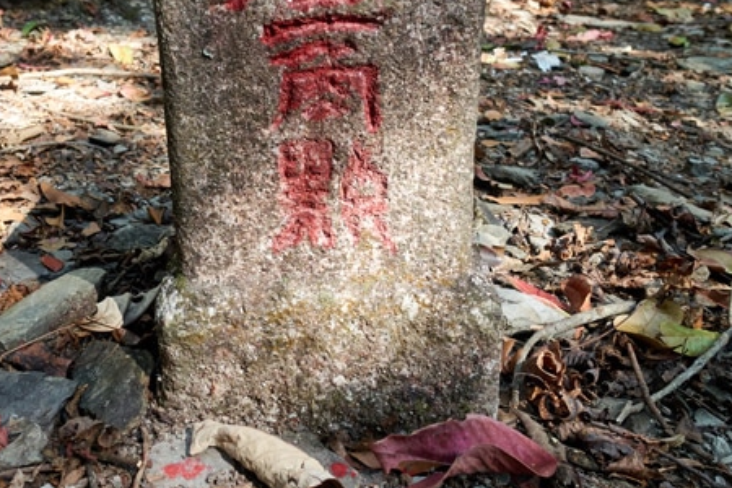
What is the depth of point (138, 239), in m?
0.563
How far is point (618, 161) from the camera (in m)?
0.662
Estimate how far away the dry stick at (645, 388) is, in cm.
41.1
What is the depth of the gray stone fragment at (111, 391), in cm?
40.7
